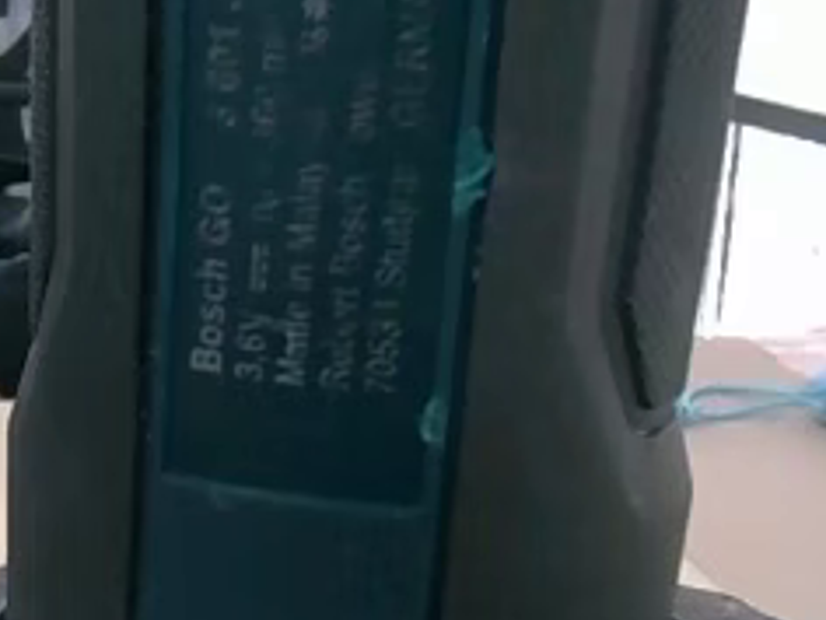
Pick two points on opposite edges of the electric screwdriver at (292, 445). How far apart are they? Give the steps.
Physical size ≈ 3.4 cm
Edge pixels: (15, 435), (683, 461)
Size in the image = √((683 − 15)² + (461 − 435)²) = 669 px
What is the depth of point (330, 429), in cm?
6.3
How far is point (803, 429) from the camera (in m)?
0.650
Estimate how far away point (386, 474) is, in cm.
6.3
